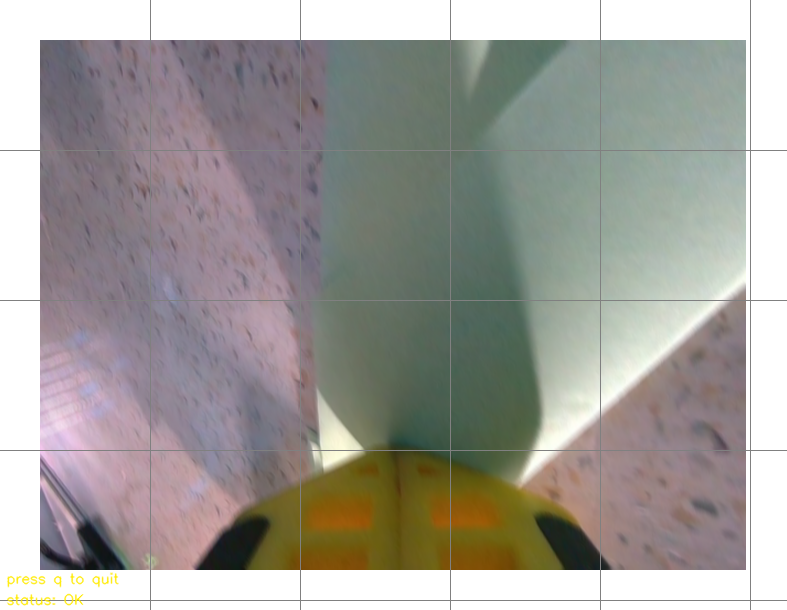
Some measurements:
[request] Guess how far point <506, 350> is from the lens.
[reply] 0.069 m
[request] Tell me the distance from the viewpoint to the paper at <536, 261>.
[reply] 0.062 m
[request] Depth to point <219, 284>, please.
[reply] 0.119 m
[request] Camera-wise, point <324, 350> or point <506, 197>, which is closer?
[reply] point <506, 197>
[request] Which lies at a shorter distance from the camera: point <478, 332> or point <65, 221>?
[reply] point <478, 332>
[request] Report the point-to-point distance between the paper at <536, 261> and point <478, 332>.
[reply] 0.016 m
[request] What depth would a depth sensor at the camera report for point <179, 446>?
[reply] 0.182 m
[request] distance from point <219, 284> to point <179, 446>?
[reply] 0.101 m
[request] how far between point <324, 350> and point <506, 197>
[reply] 0.054 m
